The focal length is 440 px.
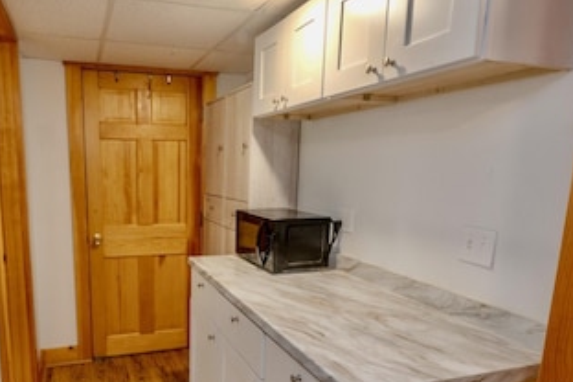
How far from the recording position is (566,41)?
139 cm

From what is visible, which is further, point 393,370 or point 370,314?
point 370,314

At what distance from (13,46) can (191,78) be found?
1.21 meters

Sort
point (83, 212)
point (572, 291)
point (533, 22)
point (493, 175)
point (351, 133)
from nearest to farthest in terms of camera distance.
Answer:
point (572, 291)
point (533, 22)
point (493, 175)
point (351, 133)
point (83, 212)

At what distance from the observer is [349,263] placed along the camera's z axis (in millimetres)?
2116

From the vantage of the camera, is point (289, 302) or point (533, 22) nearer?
point (533, 22)

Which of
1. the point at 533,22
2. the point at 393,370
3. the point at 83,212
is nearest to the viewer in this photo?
the point at 393,370

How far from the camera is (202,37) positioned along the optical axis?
2.38 m

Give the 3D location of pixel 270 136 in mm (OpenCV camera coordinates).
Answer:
(-126, -280, 2478)

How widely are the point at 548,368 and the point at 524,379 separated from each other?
47 centimetres

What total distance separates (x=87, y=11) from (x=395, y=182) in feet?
5.01

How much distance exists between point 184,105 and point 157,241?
3.26 feet

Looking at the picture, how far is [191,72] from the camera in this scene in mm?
3129

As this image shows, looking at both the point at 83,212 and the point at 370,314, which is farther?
the point at 83,212

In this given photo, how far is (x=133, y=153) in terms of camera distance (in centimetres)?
294

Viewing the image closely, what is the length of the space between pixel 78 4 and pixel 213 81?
1436 millimetres

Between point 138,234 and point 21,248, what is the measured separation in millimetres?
862

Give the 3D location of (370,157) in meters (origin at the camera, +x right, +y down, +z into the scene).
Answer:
(0.33, -0.13, 2.09)

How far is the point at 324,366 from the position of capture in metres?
1.10

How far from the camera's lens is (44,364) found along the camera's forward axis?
2.65 metres

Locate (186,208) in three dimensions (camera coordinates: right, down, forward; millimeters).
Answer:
(-776, 142, 3150)

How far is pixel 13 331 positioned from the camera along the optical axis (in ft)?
7.21

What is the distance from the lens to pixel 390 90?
1793 millimetres
